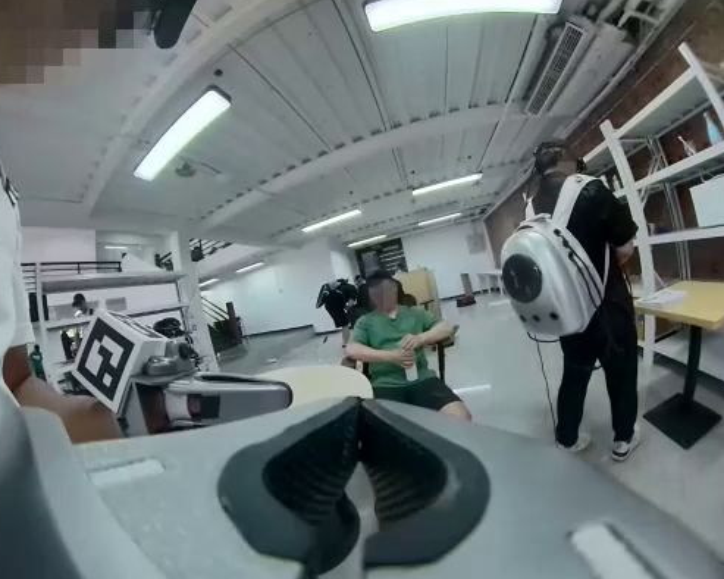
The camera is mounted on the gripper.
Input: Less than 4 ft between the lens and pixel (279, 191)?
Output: No
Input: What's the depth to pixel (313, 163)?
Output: Approx. 8.4 ft
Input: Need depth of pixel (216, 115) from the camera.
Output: Approx. 3.6 ft
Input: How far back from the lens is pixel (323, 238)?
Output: Approx. 14.9 ft
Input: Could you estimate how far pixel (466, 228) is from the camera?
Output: Approx. 15.9 ft
